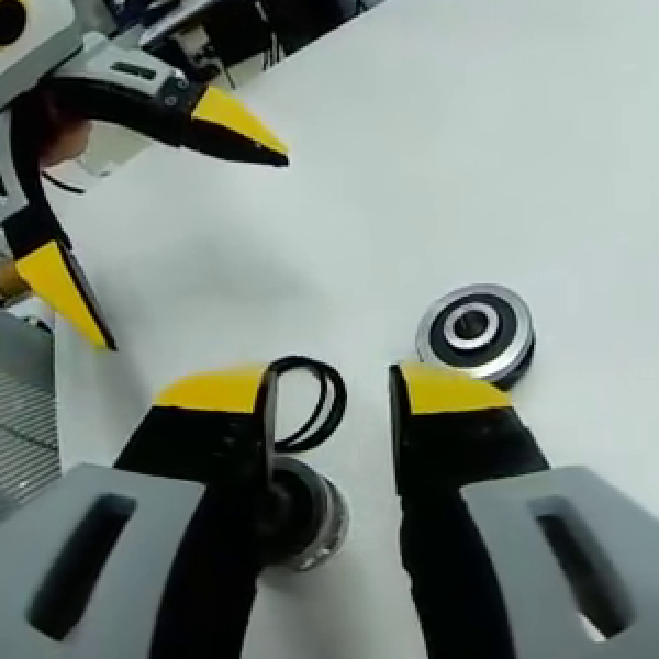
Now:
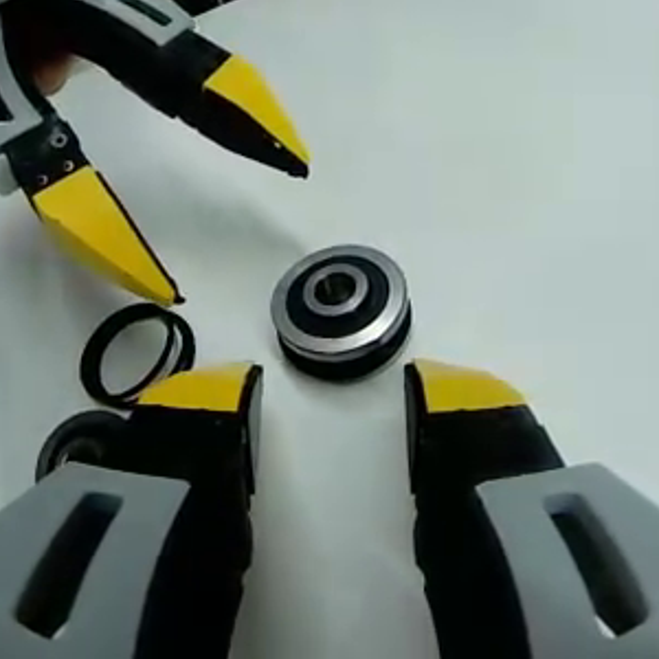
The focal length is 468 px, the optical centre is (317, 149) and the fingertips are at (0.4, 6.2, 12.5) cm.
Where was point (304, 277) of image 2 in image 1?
[443, 315]
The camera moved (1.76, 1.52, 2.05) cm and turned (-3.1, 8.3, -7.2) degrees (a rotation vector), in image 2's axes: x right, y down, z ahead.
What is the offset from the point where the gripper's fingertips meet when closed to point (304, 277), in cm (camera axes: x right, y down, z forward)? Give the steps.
Same point in image 1: (443, 315)
Lens distortion: too large to triangulate
Depth by eye ≈ 14.2 cm
Right of the camera = (x − centre x) × depth / focal length = (304 − 317) × 14.2 / 468 = -0.4 cm
Down from the camera = (y − centre y) × depth / focal length = (277 − 149) × 14.2 / 468 = 3.9 cm
Offset = (right, down, depth) − fingertips = (-0.4, 3.9, 14.2) − (0.4, 6.2, 12.5) = (-0.8, -2.3, 1.7) cm
Between the fingers? no
